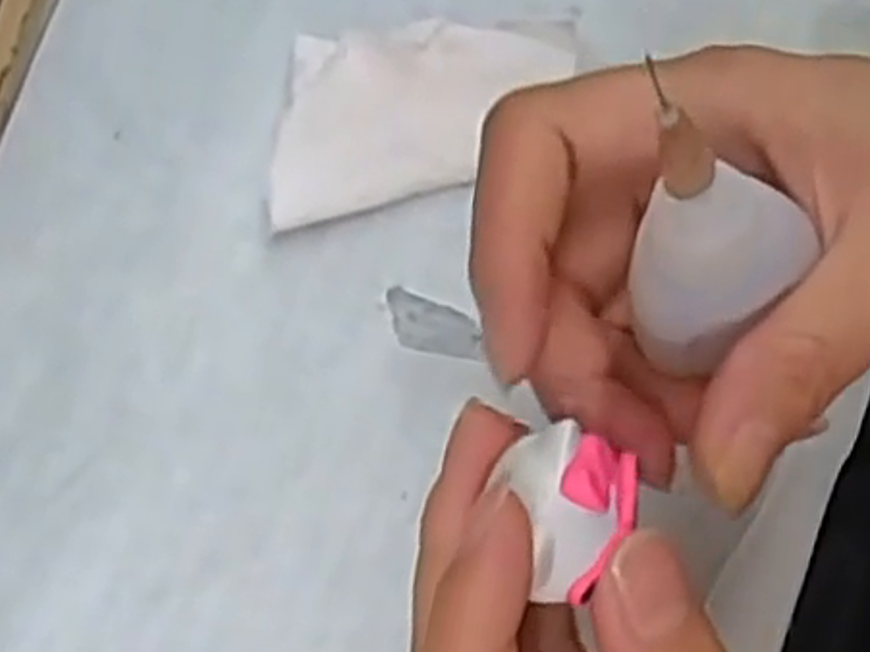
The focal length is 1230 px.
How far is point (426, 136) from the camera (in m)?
0.307
